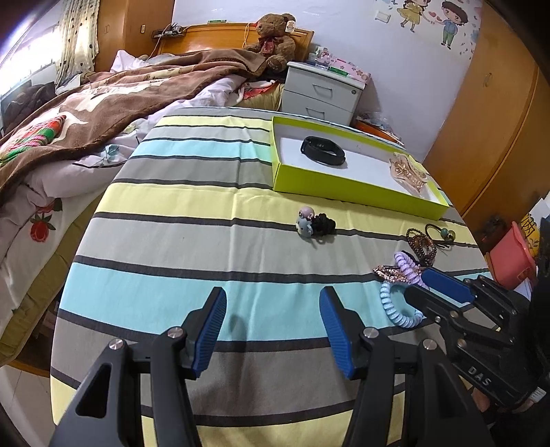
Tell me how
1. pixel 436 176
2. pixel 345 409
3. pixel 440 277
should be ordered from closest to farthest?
pixel 345 409, pixel 440 277, pixel 436 176

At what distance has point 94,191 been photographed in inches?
13.16

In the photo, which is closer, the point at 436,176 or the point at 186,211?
the point at 186,211

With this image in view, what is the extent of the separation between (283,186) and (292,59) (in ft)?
4.090

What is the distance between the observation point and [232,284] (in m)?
0.148

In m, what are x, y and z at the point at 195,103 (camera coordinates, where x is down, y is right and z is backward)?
(-0.393, -0.225, -0.505)

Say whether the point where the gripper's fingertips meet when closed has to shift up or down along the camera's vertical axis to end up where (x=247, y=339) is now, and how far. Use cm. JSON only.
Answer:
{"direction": "down", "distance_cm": 3.2}

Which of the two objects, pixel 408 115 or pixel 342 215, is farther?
pixel 408 115

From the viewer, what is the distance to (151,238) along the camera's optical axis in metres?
0.157

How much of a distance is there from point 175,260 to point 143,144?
0.210m

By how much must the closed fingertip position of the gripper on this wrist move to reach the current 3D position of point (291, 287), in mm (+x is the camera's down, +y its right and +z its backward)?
(4, 15, -26)

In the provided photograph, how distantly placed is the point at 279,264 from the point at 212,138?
0.218m

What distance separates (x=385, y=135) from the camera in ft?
3.512

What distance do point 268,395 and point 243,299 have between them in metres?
0.069

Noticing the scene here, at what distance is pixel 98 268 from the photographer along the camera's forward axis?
0.128 meters

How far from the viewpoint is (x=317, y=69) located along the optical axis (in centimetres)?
78.6

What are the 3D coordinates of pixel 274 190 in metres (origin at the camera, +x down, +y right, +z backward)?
(-0.049, 0.003, -0.219)

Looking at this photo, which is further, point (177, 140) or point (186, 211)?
point (177, 140)

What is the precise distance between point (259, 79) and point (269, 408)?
1.255 meters

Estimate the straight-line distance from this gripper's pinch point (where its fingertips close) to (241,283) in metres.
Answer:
0.030

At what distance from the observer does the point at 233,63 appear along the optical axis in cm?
75.6

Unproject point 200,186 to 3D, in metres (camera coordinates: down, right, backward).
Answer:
(-0.051, -0.074, -0.205)

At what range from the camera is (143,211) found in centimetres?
17.2

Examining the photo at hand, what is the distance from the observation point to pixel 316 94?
873mm

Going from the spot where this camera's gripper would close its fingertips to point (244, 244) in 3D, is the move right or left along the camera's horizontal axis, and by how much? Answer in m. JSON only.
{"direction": "left", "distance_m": 0.022}

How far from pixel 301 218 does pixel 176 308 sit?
0.412 feet

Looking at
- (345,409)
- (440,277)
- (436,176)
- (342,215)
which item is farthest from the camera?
(436,176)
